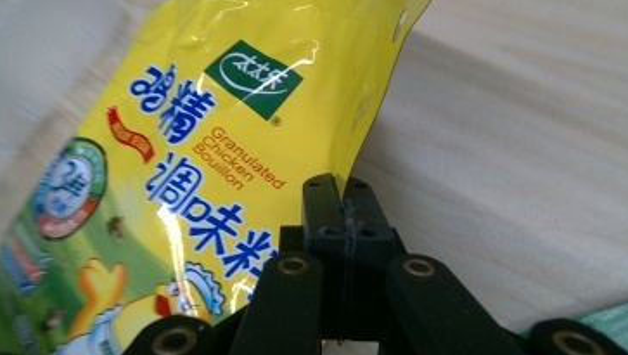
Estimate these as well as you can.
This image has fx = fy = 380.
Distance to the spot at <7, 123> exceeds distance to the spot at <590, 73> by how much? Spell it out. -> thirty-five millimetres
distance from camera to the pouch @ <191, 142>? Spell it out. -> one hundred thirty-three millimetres
Who's farther from the camera here, the spot at <120, 21> or the spot at <511, 316>? -> the spot at <120, 21>
Estimate the camera's range to the spot at <106, 149>. Spell it out. -> one hundred forty-six millimetres
